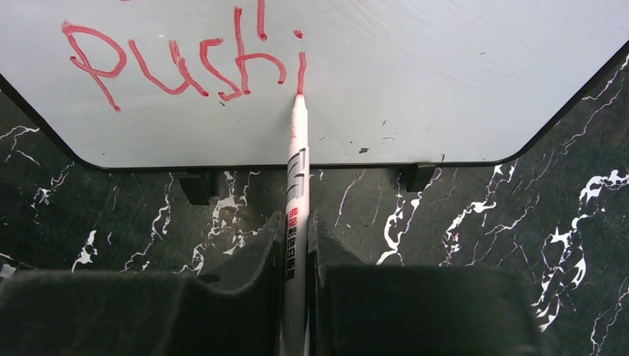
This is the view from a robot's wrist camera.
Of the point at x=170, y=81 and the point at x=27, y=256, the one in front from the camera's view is the point at x=170, y=81.
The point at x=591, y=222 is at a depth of 280 mm.
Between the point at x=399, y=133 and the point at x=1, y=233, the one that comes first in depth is the point at x=399, y=133.
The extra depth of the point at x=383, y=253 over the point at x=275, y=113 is 86 mm.
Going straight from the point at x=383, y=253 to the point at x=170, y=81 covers 196 mm.
